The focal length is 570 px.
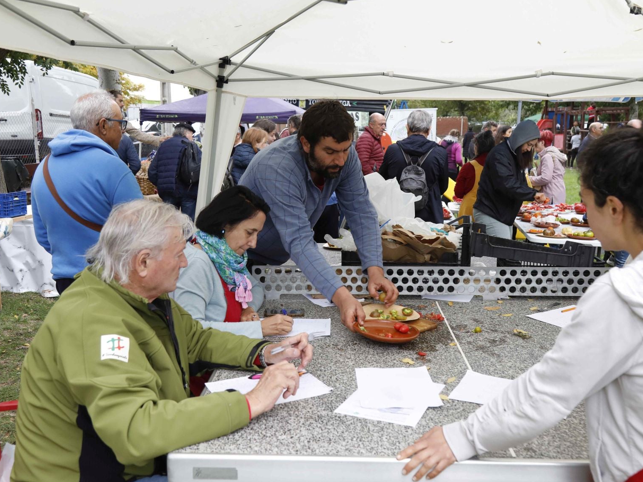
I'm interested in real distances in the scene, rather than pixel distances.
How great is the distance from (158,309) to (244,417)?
482 millimetres

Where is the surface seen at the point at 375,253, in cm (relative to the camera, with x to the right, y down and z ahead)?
(27, 6, 292)

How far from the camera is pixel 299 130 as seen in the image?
2.90 meters

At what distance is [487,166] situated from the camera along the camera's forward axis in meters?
4.88

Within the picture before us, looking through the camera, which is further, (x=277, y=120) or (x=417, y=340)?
(x=277, y=120)

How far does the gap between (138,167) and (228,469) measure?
6675 millimetres

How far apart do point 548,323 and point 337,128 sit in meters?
1.33

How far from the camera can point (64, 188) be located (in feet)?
9.85

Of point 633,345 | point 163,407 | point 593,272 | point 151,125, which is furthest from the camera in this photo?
point 151,125

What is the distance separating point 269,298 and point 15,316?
3595mm

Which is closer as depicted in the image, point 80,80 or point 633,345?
point 633,345

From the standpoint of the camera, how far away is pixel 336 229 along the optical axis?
6.16 meters

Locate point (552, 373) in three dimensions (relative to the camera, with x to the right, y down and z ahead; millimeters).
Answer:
(521, 300, 1280)

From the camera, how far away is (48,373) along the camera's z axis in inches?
63.2

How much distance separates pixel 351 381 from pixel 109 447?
2.56 feet

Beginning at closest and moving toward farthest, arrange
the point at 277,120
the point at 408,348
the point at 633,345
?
the point at 633,345 → the point at 408,348 → the point at 277,120

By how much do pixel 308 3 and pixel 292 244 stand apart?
1.35m

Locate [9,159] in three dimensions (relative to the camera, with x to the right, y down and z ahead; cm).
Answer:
(-625, -164, 1147)

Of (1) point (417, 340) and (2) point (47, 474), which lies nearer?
(2) point (47, 474)

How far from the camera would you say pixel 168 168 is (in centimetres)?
664

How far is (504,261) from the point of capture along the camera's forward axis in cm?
327

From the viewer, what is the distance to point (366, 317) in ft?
8.31

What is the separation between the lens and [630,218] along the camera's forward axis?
4.25 ft
